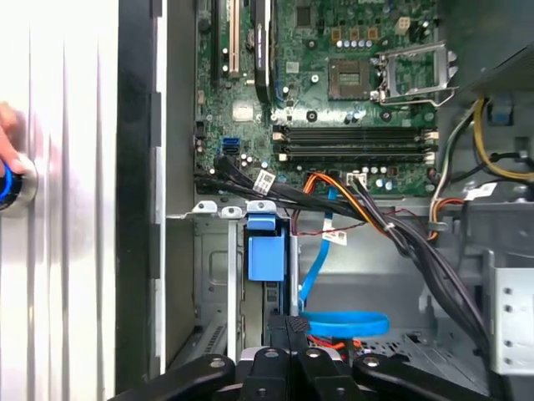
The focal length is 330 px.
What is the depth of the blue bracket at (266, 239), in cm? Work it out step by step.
Real size ≈ 4.1 cm
Opposite edges: (266, 213), (266, 281)
Size in the image = 281 − 213 = 68 px
Distance = focal length × real size ÷ size in the image = 330 × 4.1 ÷ 68 = 19.9 cm
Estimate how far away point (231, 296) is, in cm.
20.4
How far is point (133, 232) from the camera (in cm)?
18.6
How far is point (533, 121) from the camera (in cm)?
33.8
